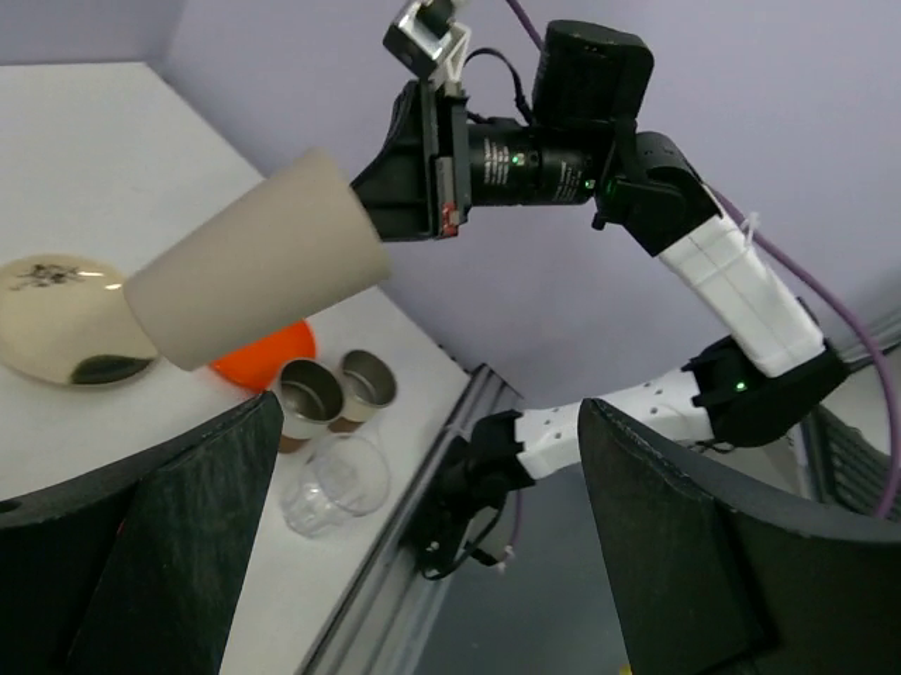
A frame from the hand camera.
### How far forward is the tall beige cup at [292, 249], measured from the fingertips along where the gripper points? No need to be exact.
About 14 cm.

### Operator question: is the tall beige cup at [292, 249] on the right of the gripper? (Y/N)
N.

